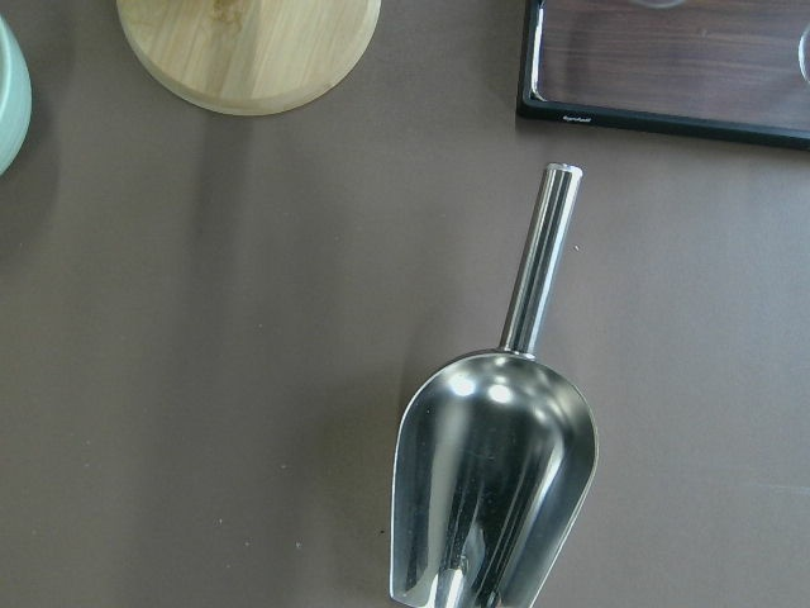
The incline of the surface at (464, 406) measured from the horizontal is 25°.
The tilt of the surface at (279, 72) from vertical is 89°.
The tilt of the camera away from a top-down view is 5°.
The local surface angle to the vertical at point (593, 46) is 90°.
